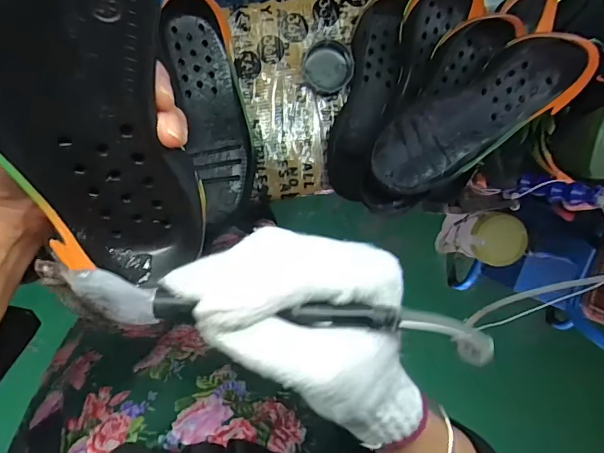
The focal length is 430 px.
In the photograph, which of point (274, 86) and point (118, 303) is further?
point (274, 86)

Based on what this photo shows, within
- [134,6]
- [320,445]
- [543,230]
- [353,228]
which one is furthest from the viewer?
[353,228]

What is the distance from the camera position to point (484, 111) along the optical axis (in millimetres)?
455

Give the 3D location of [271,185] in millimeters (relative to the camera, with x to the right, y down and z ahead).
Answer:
(-39, -52, 553)

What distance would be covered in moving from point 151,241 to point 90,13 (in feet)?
0.431

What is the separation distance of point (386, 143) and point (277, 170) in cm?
16.5

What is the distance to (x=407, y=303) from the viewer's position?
135.2 cm

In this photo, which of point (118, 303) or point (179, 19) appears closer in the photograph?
point (118, 303)

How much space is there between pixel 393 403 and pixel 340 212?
1.064 m

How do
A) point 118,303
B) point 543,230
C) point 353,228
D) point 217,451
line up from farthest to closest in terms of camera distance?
point 353,228, point 543,230, point 217,451, point 118,303

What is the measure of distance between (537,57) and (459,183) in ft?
0.489

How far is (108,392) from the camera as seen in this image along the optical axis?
0.354 meters

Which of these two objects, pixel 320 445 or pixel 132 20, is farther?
pixel 320 445

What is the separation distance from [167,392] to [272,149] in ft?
1.048

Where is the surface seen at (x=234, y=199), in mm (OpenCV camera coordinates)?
(-78, -31, 495)

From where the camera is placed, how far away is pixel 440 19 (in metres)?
0.493

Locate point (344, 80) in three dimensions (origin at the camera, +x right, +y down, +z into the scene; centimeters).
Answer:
(5.1, -18.0, 53.7)

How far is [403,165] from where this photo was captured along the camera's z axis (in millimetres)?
450

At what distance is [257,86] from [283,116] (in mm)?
50

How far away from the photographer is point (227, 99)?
483 millimetres

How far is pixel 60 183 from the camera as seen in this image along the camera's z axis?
216 mm

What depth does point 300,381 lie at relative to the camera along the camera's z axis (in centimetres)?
19.4

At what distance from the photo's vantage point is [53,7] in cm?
16.6
